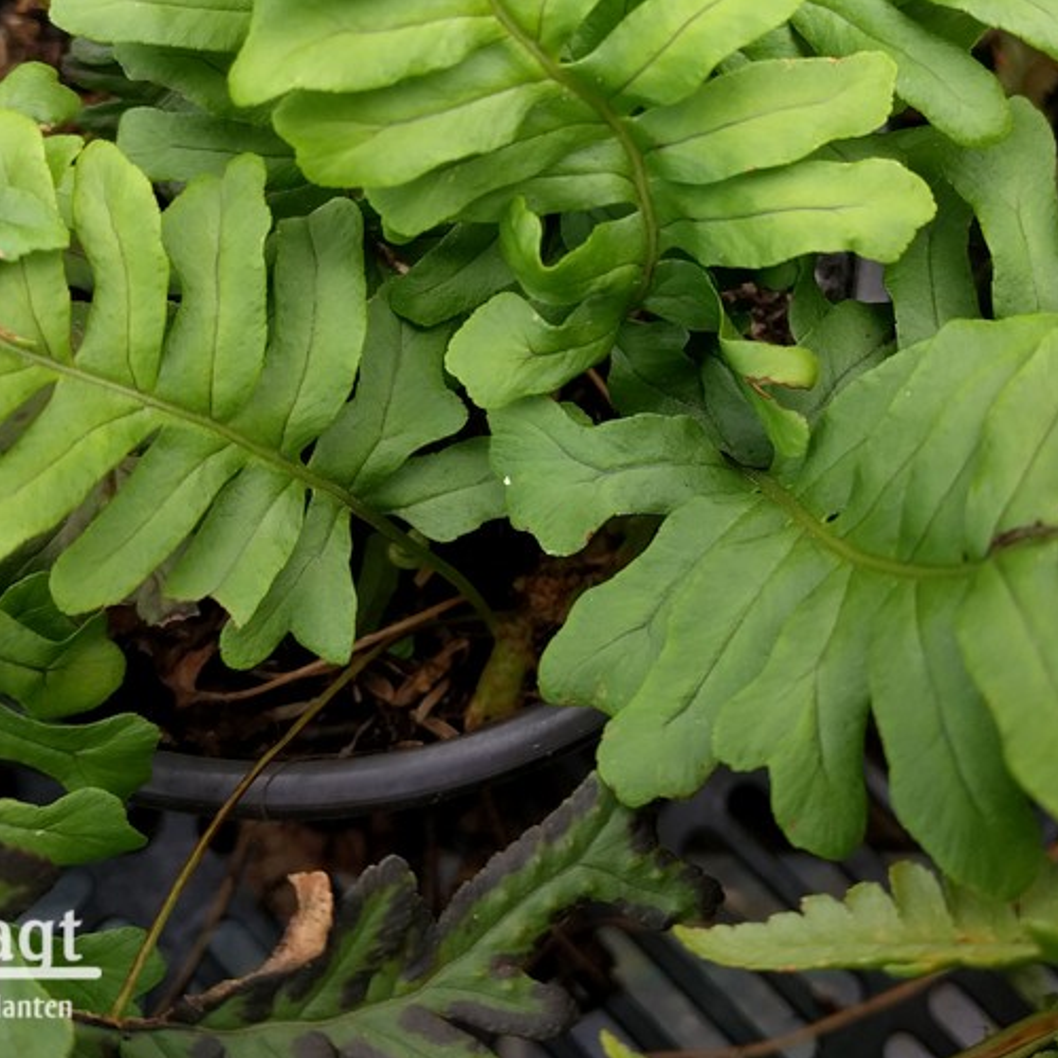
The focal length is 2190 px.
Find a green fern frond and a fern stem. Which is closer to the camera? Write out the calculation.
Green fern frond: pixel (993, 602), depth ≈ 21.5 cm
Fern stem: pixel (219, 824), depth ≈ 28.1 cm
Compare the depths: 21.5 < 28.1
Closer to the camera: green fern frond
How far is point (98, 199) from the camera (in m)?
0.24
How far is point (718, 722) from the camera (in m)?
0.23
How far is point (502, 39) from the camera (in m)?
0.23
